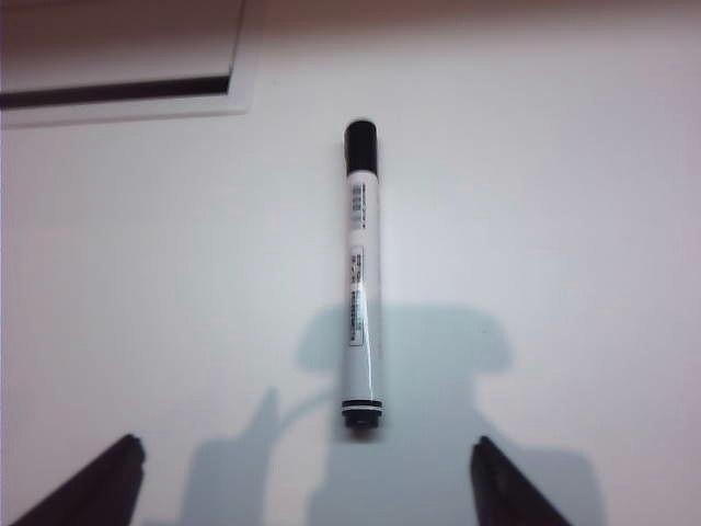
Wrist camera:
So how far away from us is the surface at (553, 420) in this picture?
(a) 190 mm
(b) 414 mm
(a)
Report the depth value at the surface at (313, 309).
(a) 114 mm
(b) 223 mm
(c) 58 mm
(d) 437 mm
(b)
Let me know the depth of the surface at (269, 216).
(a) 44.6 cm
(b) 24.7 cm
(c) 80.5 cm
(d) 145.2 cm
(b)
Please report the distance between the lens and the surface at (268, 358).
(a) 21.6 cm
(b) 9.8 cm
(a)
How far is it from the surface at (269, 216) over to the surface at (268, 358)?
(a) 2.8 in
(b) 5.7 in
(a)
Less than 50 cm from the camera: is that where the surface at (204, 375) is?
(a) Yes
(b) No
(a)
